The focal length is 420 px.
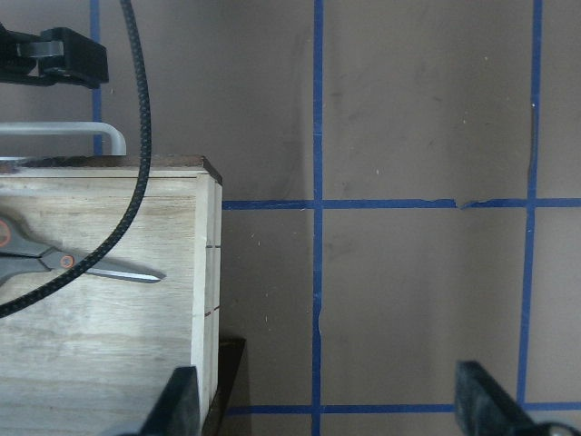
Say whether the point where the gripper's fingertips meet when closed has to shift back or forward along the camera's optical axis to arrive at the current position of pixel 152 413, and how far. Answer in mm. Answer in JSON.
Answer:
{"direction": "back", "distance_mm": 46}

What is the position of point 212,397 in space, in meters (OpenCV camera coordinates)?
(-0.065, 0.147, 0.349)

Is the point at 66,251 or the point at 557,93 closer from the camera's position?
the point at 66,251

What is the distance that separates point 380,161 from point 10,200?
0.36m

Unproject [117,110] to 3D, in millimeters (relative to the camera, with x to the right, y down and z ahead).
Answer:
(-192, -120, 464)

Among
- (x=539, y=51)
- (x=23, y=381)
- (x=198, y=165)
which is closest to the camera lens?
(x=198, y=165)

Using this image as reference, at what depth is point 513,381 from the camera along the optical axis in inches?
19.12

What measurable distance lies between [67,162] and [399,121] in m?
0.33

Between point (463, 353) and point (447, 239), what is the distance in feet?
0.44

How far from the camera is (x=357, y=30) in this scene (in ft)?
1.49

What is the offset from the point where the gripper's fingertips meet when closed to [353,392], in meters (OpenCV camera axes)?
(0.060, 0.143, 0.327)

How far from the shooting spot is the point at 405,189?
46.8cm

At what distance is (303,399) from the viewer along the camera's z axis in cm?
48.8

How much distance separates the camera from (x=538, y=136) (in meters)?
0.46

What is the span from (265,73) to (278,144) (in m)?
0.08

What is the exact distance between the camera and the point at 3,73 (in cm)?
26.2

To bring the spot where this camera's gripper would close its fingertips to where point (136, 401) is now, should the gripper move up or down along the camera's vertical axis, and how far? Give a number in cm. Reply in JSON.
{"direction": "down", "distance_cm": 9.7}

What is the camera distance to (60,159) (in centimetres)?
30.7

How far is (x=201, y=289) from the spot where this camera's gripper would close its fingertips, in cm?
17.5

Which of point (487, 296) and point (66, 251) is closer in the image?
point (66, 251)

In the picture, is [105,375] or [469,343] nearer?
[105,375]

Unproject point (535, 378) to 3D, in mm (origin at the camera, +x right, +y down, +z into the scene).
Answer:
(282, 184, 485)

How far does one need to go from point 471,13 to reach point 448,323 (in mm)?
343

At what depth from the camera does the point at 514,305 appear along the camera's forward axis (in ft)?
1.57

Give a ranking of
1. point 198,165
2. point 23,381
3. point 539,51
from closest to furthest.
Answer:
1. point 198,165
2. point 23,381
3. point 539,51

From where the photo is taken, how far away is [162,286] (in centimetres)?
36.5

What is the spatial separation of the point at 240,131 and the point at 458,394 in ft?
1.23
